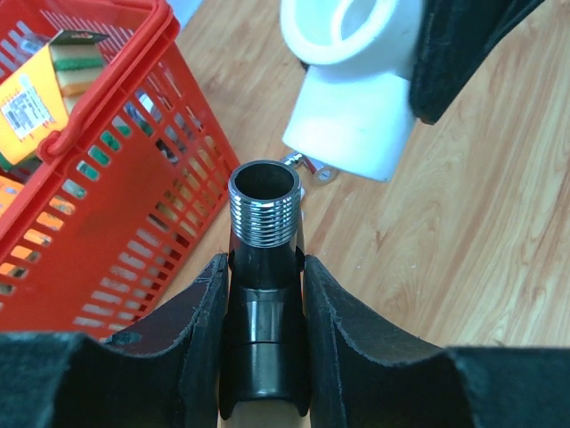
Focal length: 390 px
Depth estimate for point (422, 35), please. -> Approx. 0.095 m
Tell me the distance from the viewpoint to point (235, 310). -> Approx. 0.116 m
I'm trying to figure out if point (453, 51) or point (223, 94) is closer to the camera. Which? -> Point (453, 51)
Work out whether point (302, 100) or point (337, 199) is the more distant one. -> Point (337, 199)
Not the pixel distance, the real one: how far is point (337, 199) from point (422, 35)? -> Approx. 0.352 m
